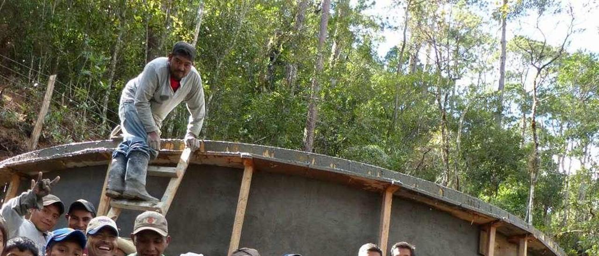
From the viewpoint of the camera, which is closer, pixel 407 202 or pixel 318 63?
pixel 407 202

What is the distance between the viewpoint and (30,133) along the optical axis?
15367mm

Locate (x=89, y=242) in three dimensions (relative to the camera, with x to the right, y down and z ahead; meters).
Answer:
(-1.30, 0.71, 4.44)

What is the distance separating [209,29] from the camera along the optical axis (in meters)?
18.9

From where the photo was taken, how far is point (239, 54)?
65.4 ft

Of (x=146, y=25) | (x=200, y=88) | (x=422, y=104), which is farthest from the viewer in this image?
(x=422, y=104)

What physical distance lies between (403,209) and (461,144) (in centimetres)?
2060

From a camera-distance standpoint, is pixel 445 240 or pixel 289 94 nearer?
pixel 445 240

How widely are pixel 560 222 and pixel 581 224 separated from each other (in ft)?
10.00

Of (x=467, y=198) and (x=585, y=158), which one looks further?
(x=585, y=158)

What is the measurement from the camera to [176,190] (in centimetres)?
653

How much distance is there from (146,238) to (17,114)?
477 inches

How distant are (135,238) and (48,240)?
1.69 ft

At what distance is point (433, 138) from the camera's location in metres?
26.4

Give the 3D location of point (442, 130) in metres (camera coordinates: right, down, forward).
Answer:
(4.82, 0.09, 24.16)

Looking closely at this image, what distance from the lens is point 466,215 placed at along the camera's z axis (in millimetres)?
7180

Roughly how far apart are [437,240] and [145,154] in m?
3.05

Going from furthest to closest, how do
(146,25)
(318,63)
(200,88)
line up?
(318,63) → (146,25) → (200,88)

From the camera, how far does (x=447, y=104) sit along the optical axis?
29281 mm

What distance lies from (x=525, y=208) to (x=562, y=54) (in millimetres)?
9652

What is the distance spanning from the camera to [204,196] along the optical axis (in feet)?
22.1

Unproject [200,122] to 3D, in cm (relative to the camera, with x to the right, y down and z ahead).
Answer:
(-91, -5, 653)

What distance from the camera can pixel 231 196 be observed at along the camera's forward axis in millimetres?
6680
